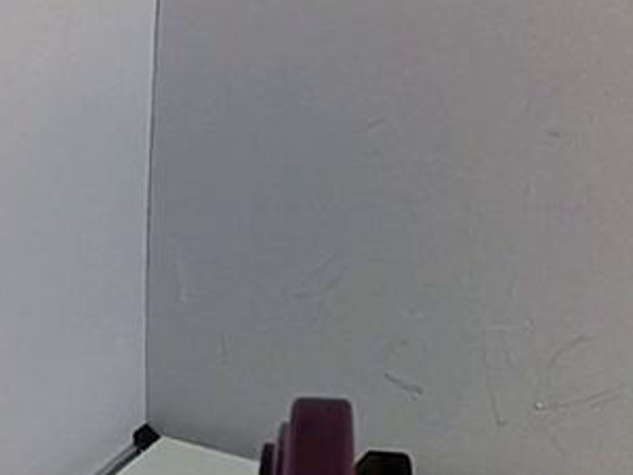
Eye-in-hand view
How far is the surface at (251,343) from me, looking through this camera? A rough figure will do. Roughly 31 inches
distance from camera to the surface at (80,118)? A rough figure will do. Roughly 26 inches
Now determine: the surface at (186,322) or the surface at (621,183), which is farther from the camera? The surface at (186,322)
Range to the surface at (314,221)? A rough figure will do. Roughly 29 inches
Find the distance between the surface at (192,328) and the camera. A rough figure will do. Roughly 32 inches
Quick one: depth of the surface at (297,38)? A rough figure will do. Roughly 28 inches
